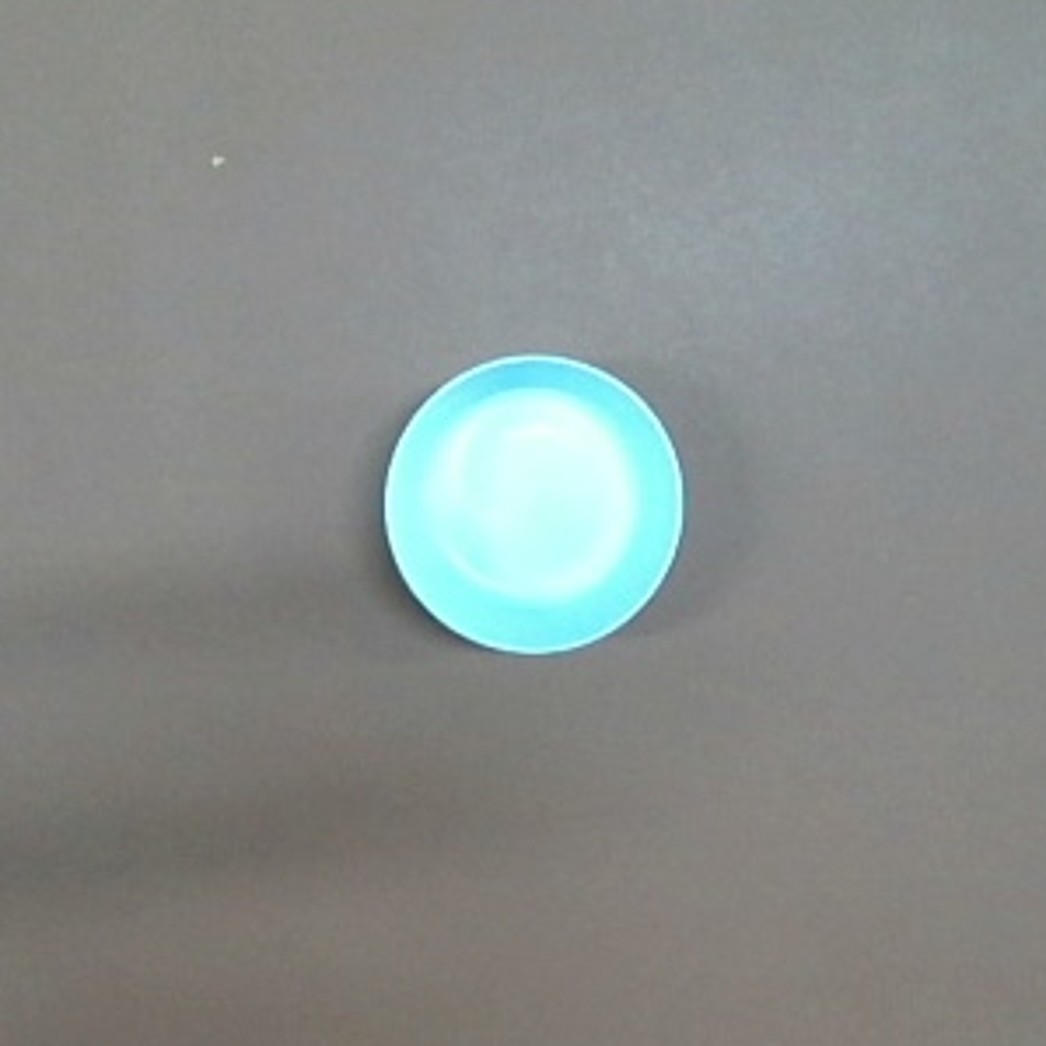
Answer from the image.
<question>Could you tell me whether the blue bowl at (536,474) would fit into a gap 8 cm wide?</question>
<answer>no</answer>
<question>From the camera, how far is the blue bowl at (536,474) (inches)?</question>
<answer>22.5 in</answer>
